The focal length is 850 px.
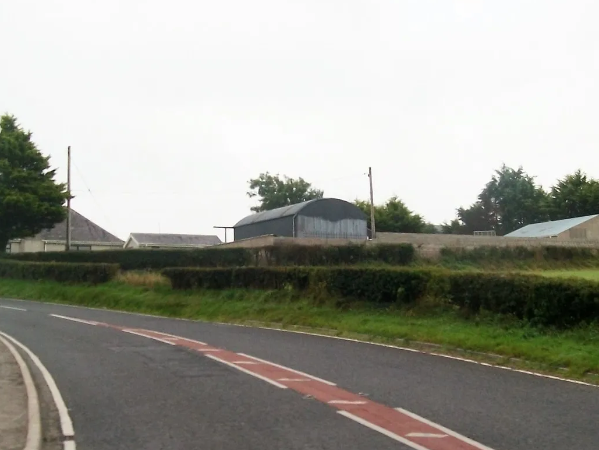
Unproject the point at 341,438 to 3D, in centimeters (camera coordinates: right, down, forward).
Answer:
(48, 242, 952)

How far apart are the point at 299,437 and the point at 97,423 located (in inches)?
116

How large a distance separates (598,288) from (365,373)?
5.66 meters

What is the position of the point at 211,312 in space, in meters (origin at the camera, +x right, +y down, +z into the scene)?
(-3.26, 3.21, 31.05)

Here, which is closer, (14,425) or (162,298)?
(14,425)

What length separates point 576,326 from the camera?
1773 centimetres

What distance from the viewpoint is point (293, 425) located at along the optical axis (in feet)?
33.8

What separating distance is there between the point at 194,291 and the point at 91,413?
23.4 metres

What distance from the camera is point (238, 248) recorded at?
138ft

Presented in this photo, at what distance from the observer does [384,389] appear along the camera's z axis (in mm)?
13209

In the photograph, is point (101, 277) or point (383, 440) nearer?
point (383, 440)

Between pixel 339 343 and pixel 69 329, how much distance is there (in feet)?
29.1

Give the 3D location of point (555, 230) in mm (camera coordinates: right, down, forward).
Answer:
(19739, 443, 65301)

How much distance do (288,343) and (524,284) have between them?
5928 mm

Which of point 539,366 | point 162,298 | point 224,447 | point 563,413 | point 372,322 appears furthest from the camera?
point 162,298

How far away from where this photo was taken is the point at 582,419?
1051cm

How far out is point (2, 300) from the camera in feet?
143

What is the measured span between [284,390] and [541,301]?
7.95 metres

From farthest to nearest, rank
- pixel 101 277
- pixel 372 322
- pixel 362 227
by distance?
pixel 362 227 > pixel 101 277 > pixel 372 322

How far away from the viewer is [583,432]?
9.71 metres

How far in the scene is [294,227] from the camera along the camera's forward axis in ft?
179

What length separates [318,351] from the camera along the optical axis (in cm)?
1895

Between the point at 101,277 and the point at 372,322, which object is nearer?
the point at 372,322
